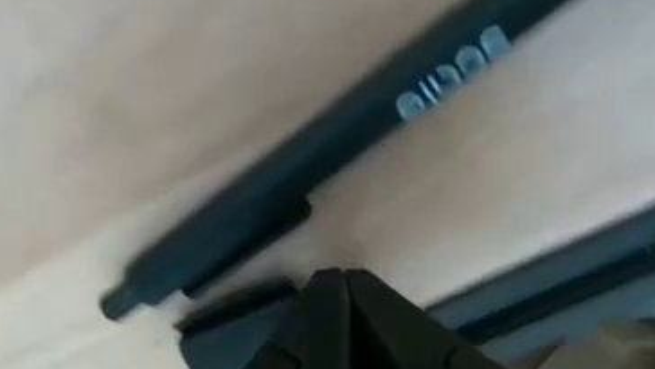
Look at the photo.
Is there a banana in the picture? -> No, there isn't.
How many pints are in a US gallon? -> Eight pints.
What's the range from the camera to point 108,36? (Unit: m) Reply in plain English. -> Looking through the camera, point 108,36 is about 0.098m away.
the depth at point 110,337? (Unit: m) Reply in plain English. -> The camera is separated from point 110,337 by 0.123m.
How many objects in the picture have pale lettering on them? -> There is one object with pale lettering.
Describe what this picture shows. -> A blurry close-up shows dark pens or similar slim objects lying on a pale surface, with a black gripper-like shape at the bottom edge.
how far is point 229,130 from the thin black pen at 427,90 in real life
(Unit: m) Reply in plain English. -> As the crow flies, the thin black pen at 427,90 to point 229,130 is 0.035m.
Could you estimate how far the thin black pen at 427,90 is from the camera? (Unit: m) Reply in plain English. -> The depth of the thin black pen at 427,90 is 0.095m.
